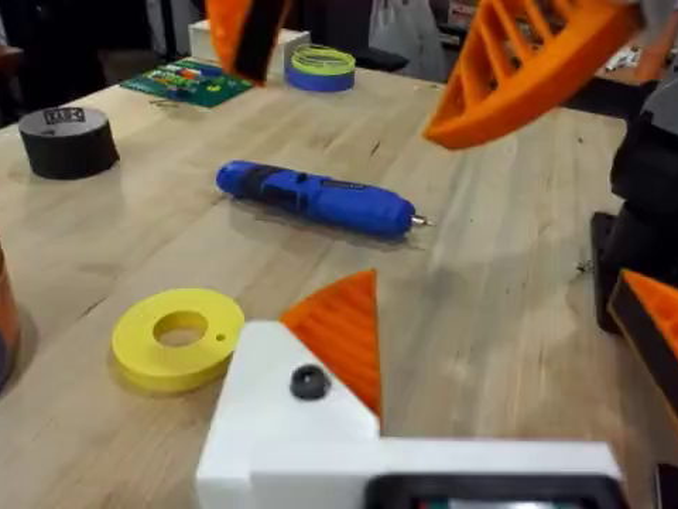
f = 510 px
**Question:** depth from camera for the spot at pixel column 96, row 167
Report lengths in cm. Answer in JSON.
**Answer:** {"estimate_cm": 57.4}

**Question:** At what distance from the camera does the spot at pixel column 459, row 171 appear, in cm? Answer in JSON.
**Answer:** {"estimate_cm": 64.5}

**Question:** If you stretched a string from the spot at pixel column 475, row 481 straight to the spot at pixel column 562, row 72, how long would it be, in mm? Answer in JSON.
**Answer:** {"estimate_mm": 98}

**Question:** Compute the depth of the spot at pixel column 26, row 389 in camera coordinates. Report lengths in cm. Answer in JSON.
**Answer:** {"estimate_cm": 34.3}

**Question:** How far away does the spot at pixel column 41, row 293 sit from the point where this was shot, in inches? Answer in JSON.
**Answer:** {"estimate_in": 16.5}

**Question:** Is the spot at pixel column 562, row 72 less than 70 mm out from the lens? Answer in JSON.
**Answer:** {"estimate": false}

